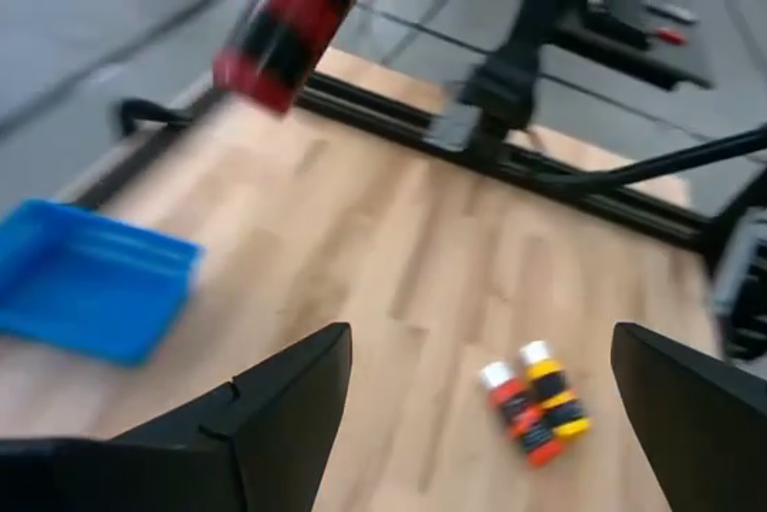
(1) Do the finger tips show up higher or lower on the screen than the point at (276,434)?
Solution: higher
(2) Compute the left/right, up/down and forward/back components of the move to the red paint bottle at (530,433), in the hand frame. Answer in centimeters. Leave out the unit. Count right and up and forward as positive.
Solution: +7, -23, +24
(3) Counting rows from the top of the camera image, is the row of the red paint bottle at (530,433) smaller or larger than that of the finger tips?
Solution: larger
